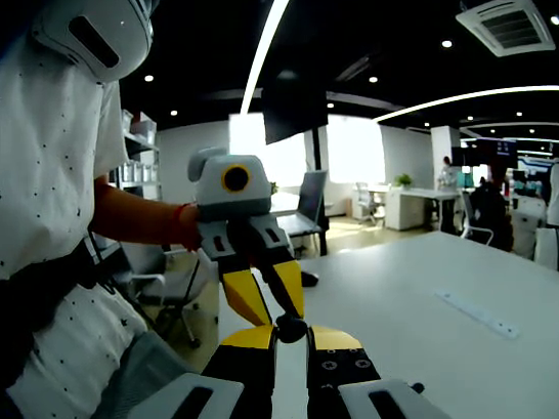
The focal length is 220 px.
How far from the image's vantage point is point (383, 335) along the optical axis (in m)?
0.367

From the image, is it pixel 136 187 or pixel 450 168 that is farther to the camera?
pixel 450 168

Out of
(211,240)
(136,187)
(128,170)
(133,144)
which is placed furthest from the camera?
(136,187)

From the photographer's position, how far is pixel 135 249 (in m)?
1.281

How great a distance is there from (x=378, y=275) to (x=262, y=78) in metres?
3.663

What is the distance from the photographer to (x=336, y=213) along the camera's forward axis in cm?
508.7

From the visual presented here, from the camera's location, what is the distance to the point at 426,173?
5311 mm

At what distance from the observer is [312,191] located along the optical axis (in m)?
1.019

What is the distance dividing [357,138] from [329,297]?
513.6 centimetres

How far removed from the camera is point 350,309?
48.6cm

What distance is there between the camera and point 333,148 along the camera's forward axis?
4859mm

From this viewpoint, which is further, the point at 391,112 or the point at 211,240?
the point at 391,112

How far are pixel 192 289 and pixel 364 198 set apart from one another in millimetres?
4114

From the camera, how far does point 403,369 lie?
0.262 meters

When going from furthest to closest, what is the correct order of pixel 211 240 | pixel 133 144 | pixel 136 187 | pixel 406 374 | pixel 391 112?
1. pixel 391 112
2. pixel 136 187
3. pixel 133 144
4. pixel 406 374
5. pixel 211 240

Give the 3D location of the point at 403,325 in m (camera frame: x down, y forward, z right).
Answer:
(0.259, 0.384, 0.282)

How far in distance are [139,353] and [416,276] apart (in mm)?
758

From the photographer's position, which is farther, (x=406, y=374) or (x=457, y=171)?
(x=457, y=171)

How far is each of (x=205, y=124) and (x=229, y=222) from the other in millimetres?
4438

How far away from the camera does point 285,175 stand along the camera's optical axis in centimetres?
437.0

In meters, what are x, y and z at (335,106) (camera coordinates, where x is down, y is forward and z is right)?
(-2.507, 4.704, 1.311)

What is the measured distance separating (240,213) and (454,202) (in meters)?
4.690

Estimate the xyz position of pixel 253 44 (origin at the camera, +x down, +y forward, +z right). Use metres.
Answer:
(-2.315, 2.390, -0.382)
